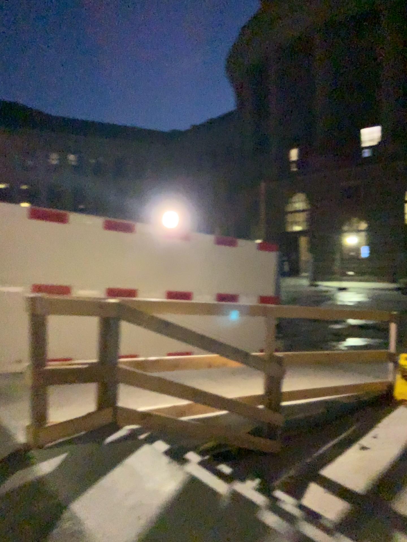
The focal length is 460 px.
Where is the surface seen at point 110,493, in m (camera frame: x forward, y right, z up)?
(2.55, -0.52, -1.28)

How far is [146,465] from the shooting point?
286cm

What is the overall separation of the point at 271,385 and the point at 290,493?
3.71 feet

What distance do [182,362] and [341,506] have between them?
1790mm

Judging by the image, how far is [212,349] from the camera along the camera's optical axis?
4262 mm

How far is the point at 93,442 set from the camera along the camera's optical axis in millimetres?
3246

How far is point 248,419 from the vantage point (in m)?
4.69

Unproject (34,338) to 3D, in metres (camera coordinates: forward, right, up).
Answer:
(3.24, -1.20, -0.52)

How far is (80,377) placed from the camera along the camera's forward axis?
3.50 m

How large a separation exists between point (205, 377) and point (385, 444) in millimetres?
2083

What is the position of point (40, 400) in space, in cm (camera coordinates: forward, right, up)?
(330, -117, -98)

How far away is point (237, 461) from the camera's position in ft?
14.1

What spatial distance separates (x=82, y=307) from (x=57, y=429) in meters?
0.95

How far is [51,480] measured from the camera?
2.75 meters

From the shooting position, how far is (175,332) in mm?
3977

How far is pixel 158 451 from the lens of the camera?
3131 mm
